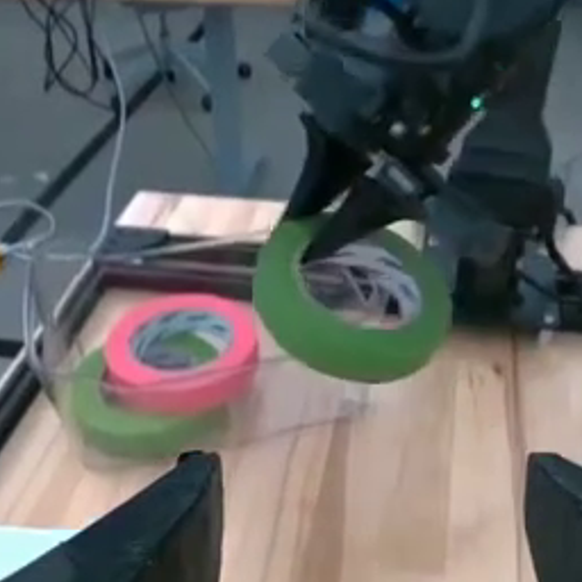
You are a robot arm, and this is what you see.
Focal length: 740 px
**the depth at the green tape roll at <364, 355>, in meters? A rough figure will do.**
0.40 m.

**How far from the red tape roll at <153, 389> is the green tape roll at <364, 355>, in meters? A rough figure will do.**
0.20 m.

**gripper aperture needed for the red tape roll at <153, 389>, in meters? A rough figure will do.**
0.12 m.

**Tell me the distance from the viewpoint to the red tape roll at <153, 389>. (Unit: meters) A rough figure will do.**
0.54 m.

